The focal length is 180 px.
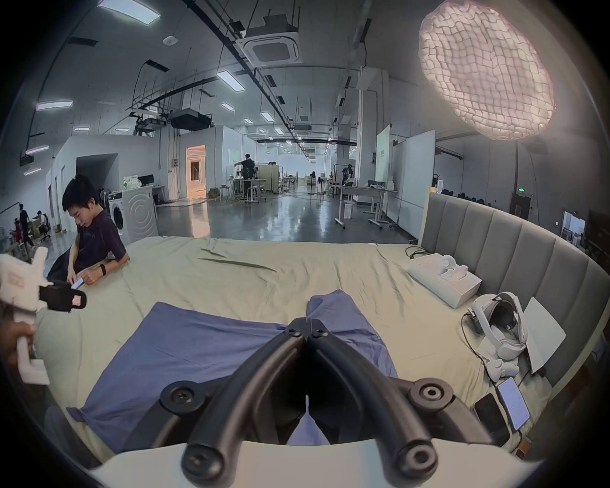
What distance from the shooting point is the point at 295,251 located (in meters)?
0.90

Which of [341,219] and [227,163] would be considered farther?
[227,163]

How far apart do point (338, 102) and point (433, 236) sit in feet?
23.18

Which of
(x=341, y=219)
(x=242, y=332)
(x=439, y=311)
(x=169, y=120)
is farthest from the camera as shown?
(x=169, y=120)

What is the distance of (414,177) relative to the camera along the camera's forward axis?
8.594ft

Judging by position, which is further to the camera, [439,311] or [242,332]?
[439,311]

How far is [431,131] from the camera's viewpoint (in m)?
1.89

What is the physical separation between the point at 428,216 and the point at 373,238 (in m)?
1.77

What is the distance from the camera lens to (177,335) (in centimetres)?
35.1

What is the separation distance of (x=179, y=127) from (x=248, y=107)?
2860mm

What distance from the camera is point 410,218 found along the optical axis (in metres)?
2.81

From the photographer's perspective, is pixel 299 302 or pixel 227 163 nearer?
pixel 299 302

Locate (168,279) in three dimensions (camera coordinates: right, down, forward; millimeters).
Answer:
(-541, 138, 577)

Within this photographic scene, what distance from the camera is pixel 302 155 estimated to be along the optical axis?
6.45 m

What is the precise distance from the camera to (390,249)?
3.162 feet

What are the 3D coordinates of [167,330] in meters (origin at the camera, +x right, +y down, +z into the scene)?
(-0.366, 0.230, 0.355)

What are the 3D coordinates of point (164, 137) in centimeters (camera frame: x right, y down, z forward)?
(-554.1, -424.1, 489.0)

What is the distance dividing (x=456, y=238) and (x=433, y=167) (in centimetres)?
201.9

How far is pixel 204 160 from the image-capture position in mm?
6091

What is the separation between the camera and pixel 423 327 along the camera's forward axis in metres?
0.41

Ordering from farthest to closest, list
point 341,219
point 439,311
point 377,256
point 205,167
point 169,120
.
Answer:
point 205,167
point 169,120
point 341,219
point 377,256
point 439,311

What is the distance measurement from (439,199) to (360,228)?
7.893 feet

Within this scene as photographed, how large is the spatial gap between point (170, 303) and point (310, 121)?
7954 mm
